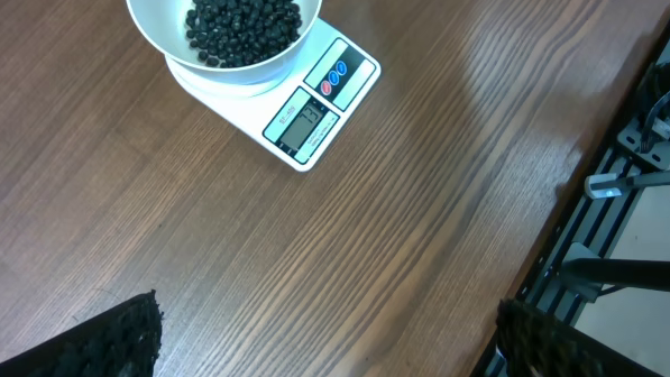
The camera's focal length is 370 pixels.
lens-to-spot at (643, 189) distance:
418 mm
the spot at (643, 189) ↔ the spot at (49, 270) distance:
649 mm
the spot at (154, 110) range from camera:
390 mm
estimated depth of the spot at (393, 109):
415 mm
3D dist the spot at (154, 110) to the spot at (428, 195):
310 mm
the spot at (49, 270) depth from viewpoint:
356 mm
